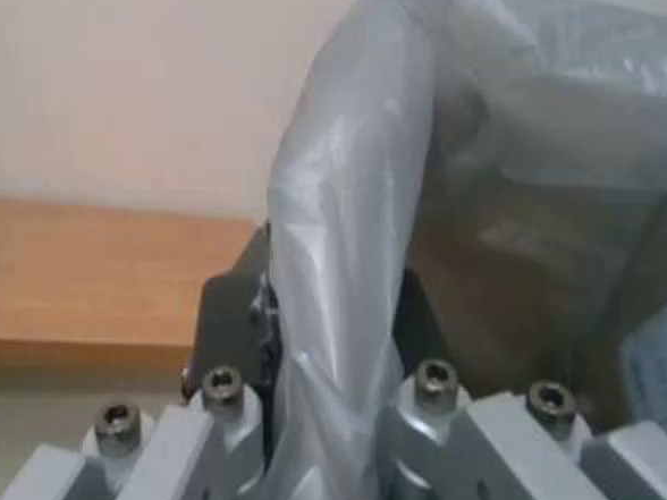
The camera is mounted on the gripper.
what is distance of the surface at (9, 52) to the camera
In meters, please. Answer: 0.546 m
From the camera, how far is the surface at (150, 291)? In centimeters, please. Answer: 40.2 cm
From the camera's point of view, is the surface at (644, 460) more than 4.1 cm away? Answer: yes
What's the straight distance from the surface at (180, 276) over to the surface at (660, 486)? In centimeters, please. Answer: 40.6 cm
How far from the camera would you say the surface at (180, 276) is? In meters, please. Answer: 0.448 m
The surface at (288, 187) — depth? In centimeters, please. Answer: 12.2 cm
